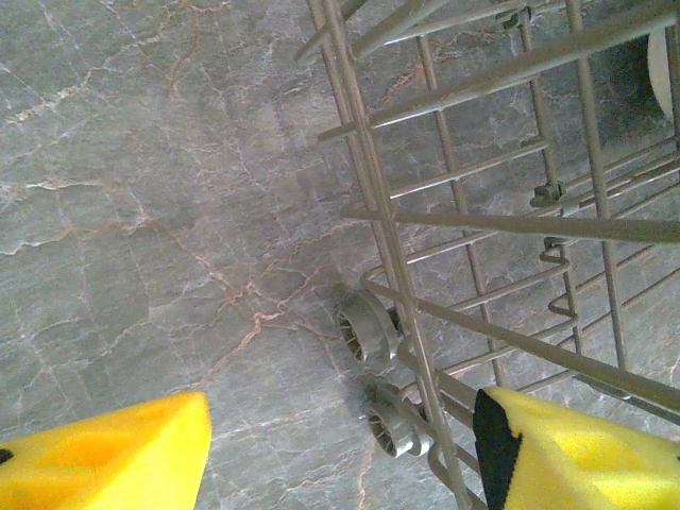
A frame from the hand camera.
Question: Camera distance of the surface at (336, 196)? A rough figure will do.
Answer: around 20 centimeters

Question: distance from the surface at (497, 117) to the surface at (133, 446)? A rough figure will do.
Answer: around 24 centimeters

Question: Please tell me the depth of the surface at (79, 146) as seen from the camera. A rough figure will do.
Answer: around 16 centimeters

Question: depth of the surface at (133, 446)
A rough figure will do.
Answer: around 7 centimeters

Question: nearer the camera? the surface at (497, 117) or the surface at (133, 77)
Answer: the surface at (133, 77)

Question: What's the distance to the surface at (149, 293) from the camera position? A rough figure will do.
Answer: around 17 centimeters

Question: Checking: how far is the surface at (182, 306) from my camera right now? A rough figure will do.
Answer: around 18 centimeters

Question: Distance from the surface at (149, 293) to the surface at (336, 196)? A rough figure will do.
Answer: around 9 centimeters

